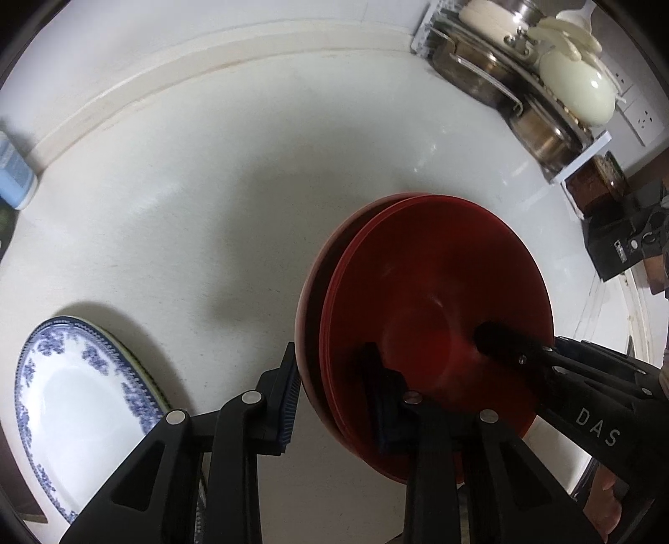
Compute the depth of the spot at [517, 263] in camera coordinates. around 10.5 cm
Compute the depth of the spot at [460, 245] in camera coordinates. around 11.9 cm
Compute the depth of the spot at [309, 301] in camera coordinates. around 8.8 cm
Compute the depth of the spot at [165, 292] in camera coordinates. around 15.2 cm
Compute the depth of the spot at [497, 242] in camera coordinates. around 10.8 cm
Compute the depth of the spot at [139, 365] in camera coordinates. around 12.0 cm
